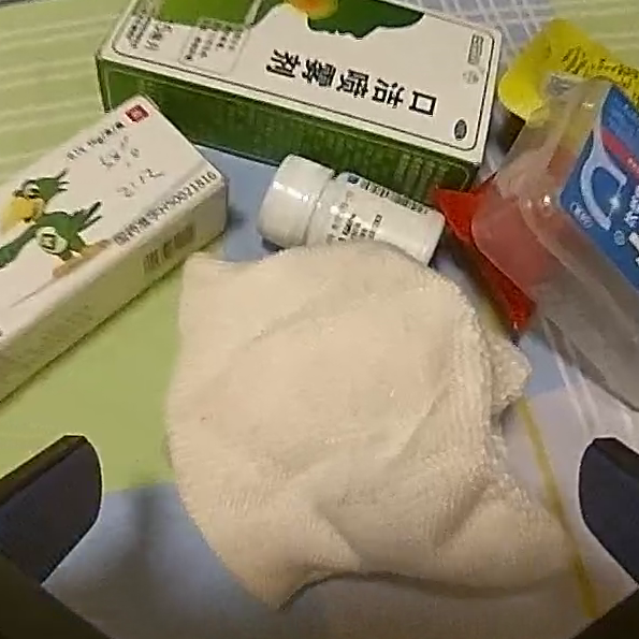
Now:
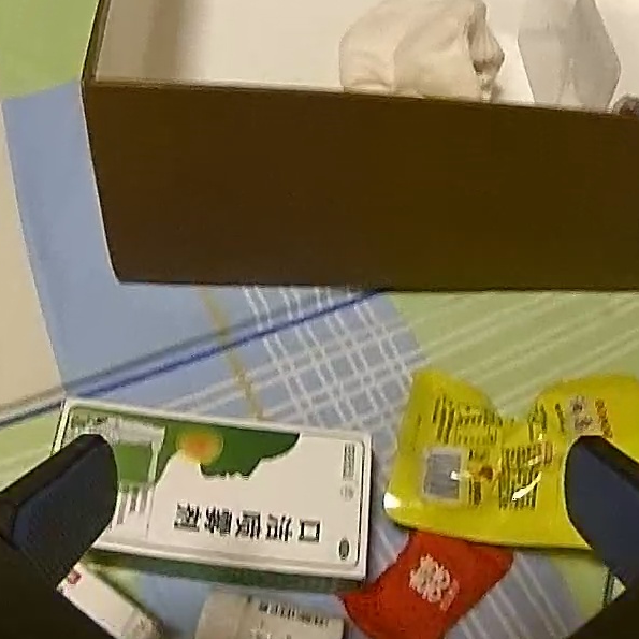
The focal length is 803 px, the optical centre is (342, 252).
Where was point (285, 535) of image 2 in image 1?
[394, 101]
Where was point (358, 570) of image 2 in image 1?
[473, 155]
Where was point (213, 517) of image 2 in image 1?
[313, 68]
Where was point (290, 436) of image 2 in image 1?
[413, 13]
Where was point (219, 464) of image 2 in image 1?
[329, 22]
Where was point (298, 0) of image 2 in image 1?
out of view
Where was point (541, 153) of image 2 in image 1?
out of view
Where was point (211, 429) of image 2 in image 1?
out of view
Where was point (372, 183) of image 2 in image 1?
out of view
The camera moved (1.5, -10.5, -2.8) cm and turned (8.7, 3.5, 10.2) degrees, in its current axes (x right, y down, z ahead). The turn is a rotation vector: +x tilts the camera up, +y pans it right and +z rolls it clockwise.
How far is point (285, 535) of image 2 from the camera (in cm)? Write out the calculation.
Match in image 1: (394, 101)
Lens distortion: too large to triangulate
Depth: about 25.9 cm
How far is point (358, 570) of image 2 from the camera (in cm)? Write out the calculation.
Match in image 1: (473, 155)
Lens distortion: too large to triangulate
Depth: about 25.4 cm
